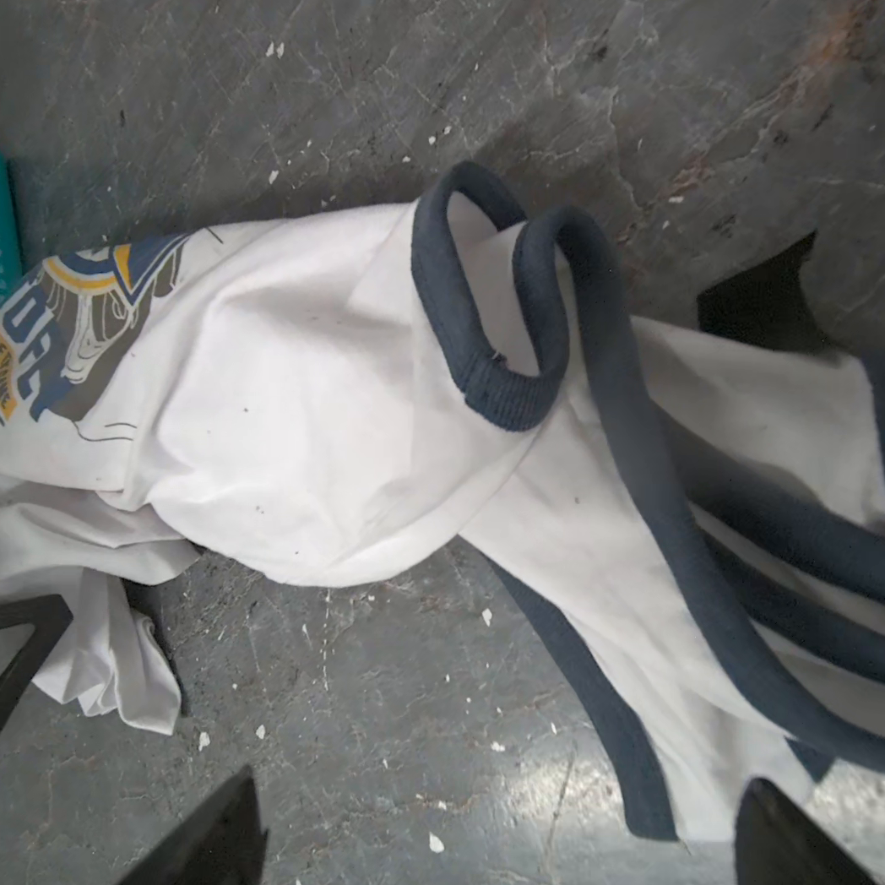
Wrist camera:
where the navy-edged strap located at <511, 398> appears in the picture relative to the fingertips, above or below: above
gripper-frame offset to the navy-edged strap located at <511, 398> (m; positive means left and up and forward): (-0.004, 0.039, 0.077)
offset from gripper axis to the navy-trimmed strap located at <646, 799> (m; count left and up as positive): (-0.048, -0.080)
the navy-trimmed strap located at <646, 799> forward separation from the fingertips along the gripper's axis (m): 0.057
